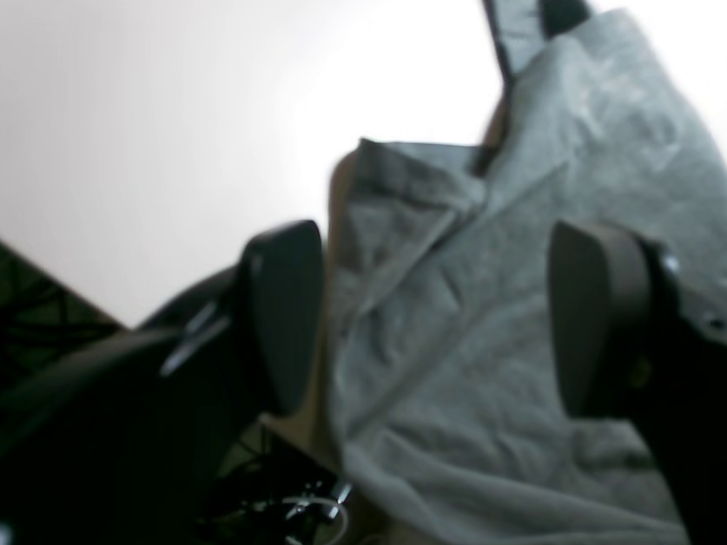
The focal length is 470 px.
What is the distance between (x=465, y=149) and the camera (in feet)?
0.73

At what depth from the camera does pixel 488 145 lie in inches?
8.97

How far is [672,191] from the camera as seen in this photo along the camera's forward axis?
23.8cm

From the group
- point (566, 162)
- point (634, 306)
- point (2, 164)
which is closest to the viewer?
point (634, 306)

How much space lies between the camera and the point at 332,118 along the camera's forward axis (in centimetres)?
20.3

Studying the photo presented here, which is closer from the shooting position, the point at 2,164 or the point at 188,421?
the point at 188,421

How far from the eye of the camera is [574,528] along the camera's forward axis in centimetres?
19.6

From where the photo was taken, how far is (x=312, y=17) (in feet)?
0.69

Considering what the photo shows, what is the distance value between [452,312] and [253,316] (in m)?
0.13

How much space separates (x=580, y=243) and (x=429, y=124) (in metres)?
0.15

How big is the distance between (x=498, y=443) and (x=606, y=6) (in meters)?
0.28

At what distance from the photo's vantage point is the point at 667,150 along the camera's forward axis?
23.6cm

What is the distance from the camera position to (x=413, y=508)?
17.4 centimetres

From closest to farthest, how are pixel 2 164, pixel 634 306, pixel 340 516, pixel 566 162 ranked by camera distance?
pixel 634 306 < pixel 2 164 < pixel 566 162 < pixel 340 516

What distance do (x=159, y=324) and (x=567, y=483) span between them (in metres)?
0.20

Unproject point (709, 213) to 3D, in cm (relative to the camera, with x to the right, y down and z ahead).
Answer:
(19.1, -3.3, 23.4)

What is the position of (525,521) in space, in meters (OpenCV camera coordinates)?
(0.068, 0.105, 0.189)

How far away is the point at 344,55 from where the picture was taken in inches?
8.35

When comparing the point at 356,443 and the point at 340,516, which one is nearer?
the point at 356,443

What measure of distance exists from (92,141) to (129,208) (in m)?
0.03

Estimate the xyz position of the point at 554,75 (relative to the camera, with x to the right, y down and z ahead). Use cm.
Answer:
(9.3, -9.7, 21.9)

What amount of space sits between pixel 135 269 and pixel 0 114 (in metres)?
0.06
